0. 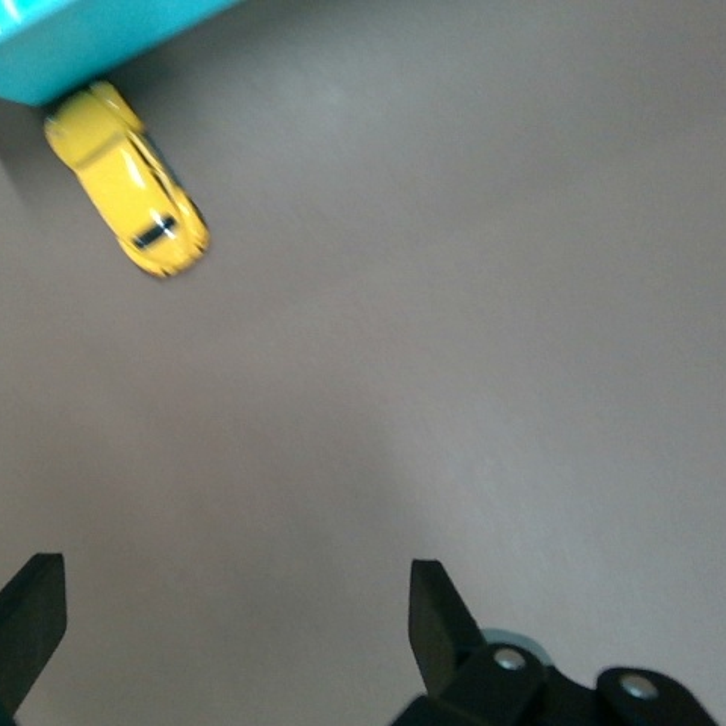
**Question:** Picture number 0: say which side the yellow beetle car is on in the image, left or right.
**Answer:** left

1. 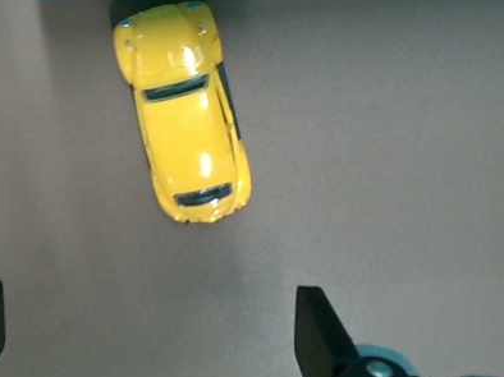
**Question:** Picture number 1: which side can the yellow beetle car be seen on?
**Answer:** left

